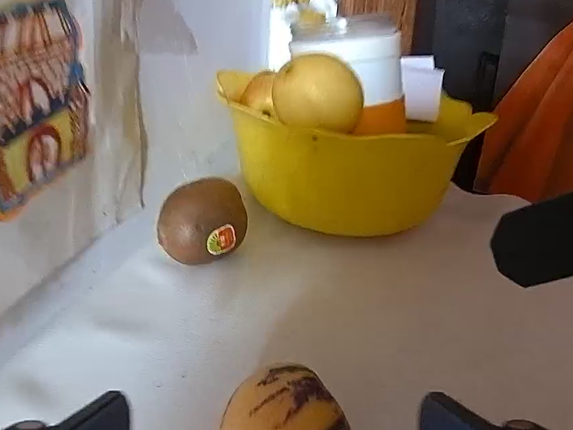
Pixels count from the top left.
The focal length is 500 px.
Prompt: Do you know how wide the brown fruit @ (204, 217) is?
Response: Approx. 6.2 cm.

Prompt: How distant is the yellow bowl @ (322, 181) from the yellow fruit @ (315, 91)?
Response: Approx. 6.6 cm.

